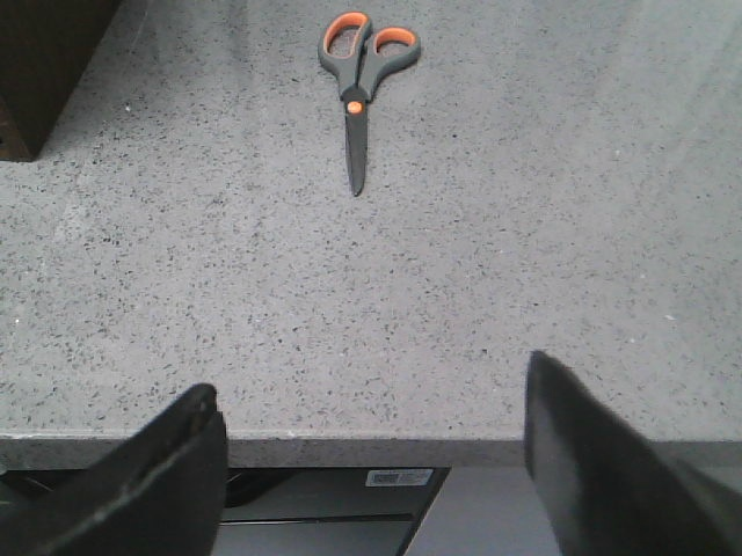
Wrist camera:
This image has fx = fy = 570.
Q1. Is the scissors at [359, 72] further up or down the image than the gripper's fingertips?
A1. up

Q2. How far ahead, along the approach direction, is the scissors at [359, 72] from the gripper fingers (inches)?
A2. approx. 13.9 inches

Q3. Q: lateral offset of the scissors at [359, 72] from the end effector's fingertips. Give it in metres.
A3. left 0.011 metres

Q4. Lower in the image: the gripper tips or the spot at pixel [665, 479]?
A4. the spot at pixel [665, 479]

